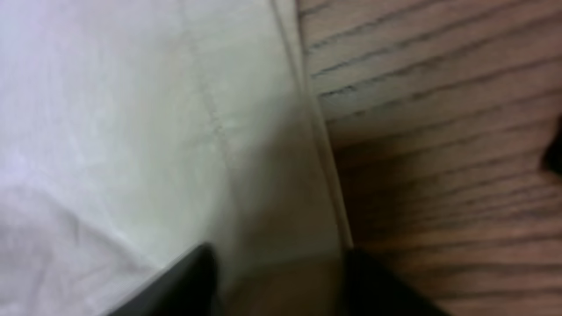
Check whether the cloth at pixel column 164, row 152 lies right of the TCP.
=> no
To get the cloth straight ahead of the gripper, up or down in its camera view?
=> Camera frame says up.
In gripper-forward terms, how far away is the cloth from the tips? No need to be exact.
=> Close to 0.03 m.
